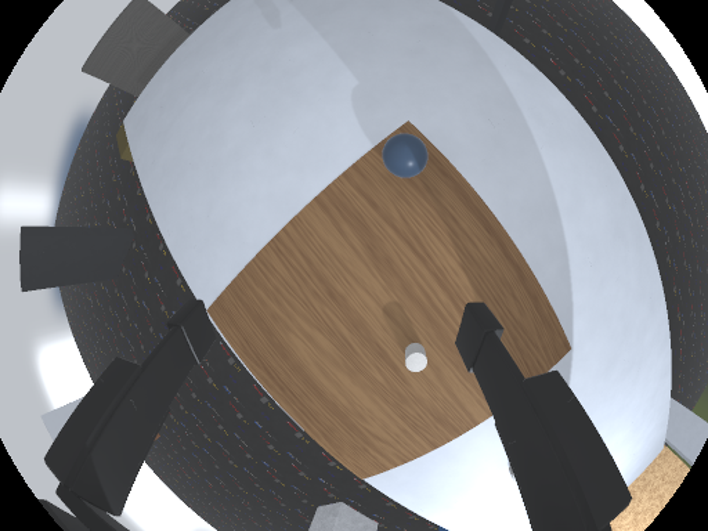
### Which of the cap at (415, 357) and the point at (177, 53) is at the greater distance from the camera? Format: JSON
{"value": "point at (177, 53)"}

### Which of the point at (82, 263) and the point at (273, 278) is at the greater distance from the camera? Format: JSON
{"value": "point at (82, 263)"}

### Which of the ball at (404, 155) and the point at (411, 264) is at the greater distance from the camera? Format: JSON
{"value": "point at (411, 264)"}

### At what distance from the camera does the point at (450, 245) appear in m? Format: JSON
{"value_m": 0.228}

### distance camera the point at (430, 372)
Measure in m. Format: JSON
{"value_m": 0.239}

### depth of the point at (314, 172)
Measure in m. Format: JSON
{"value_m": 0.247}

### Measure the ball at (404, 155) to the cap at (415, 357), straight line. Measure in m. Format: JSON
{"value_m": 0.182}

